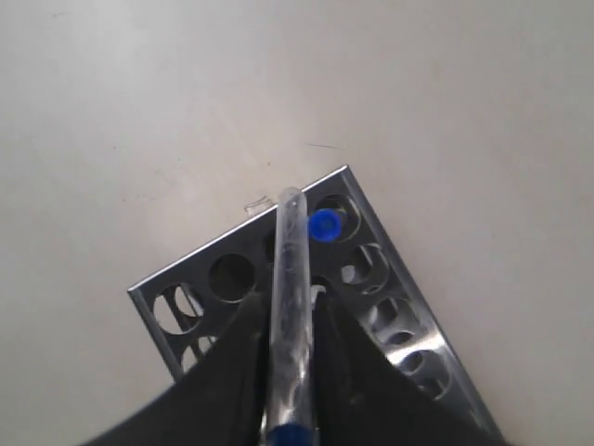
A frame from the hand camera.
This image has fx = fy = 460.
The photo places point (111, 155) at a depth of 28.6 cm.
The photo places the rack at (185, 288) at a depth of 19.8 cm.
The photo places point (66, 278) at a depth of 27.9 cm.
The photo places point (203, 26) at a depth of 29.2 cm.
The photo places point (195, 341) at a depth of 19.5 cm.
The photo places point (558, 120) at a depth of 29.0 cm.
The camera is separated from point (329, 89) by 29.0 cm.
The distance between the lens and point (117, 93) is 28.9 cm.
